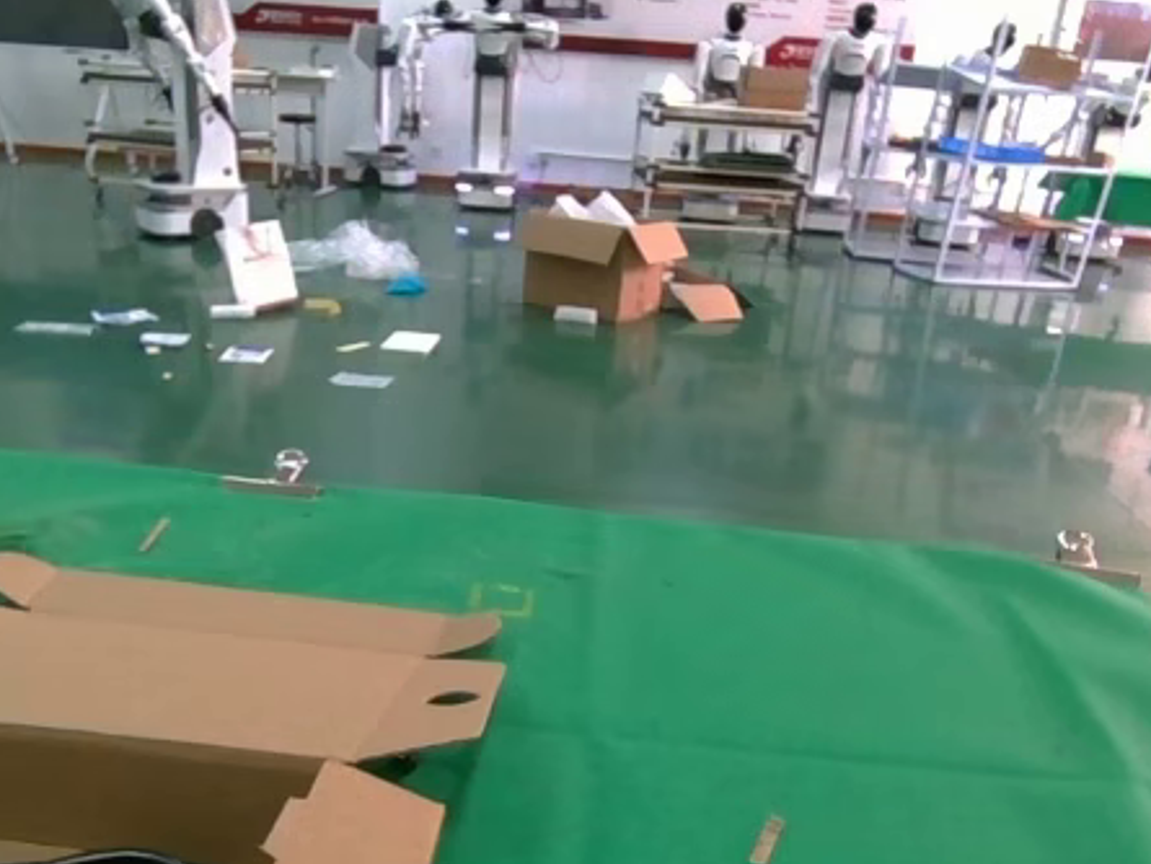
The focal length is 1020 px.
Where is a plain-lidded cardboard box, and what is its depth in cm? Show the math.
Position in the image: (601, 265)
Opposite edges: (525, 263), (662, 275)
Apparent size = √((662 - 525)² + (275 - 263)²) = 138 px
True size ≈ 53.1 cm
Distance from the camera = focal length · true size / apparent size = 1020 · 53.1 / 138 = 392.5 cm
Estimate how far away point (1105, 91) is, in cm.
422.6
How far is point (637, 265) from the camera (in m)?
3.818
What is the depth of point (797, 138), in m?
4.835
